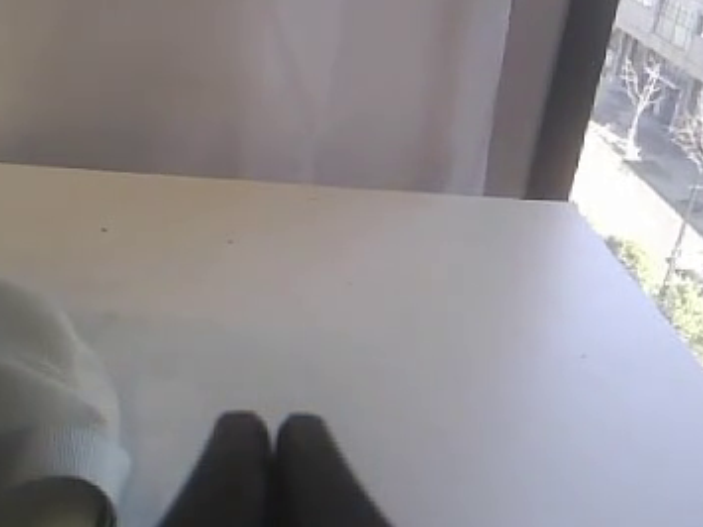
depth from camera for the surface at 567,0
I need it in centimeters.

117.4 cm

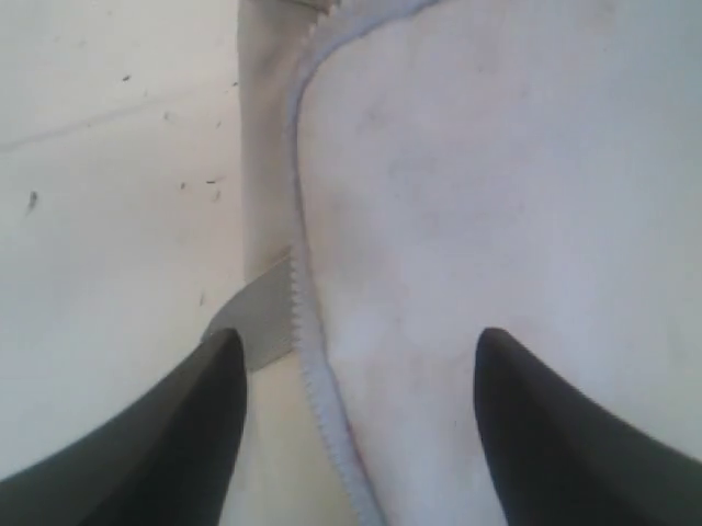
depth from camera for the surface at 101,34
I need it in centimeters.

31.6 cm

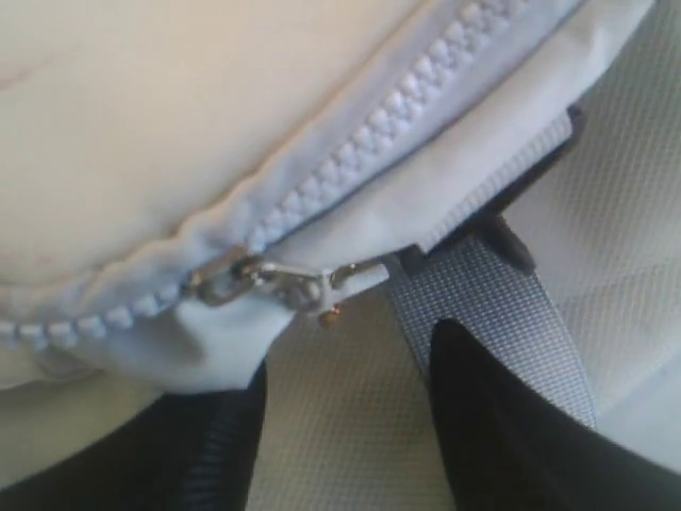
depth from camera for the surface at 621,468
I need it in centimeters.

6.4 cm

